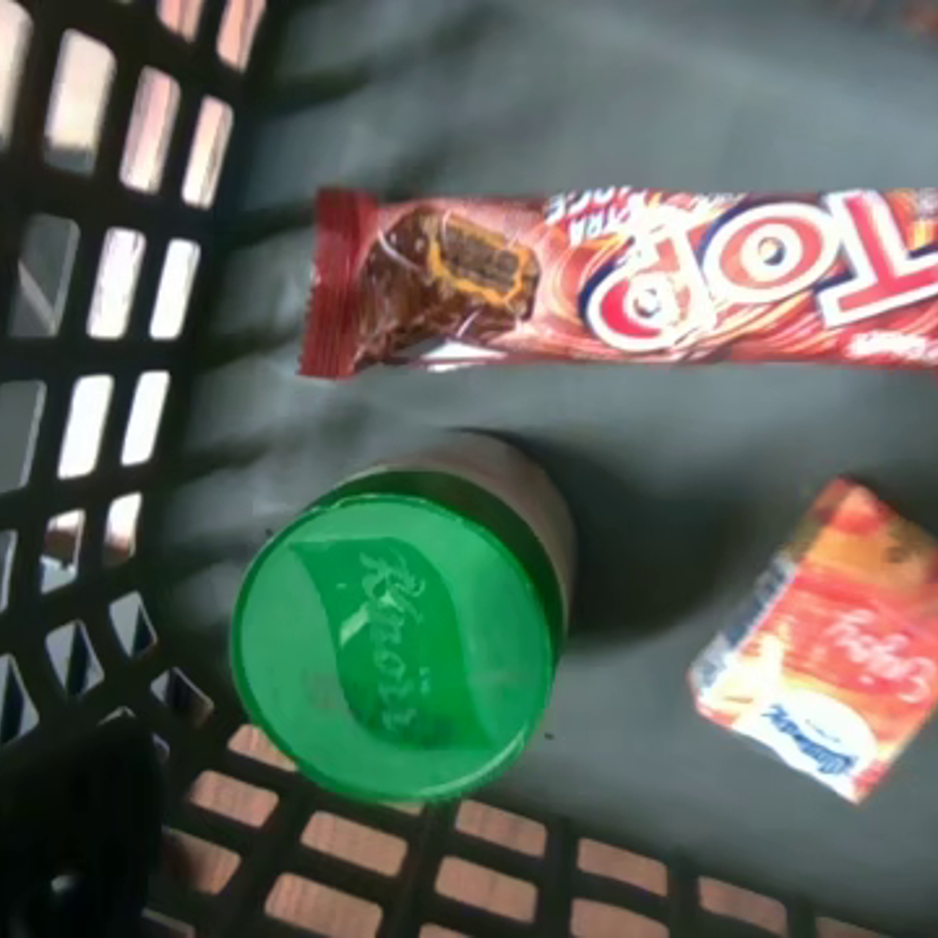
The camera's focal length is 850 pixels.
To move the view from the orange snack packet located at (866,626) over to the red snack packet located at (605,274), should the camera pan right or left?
Left.
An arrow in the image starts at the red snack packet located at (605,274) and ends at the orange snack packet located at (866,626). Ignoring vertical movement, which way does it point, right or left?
Right.
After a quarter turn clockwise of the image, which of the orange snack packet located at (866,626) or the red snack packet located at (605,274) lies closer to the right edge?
The red snack packet.
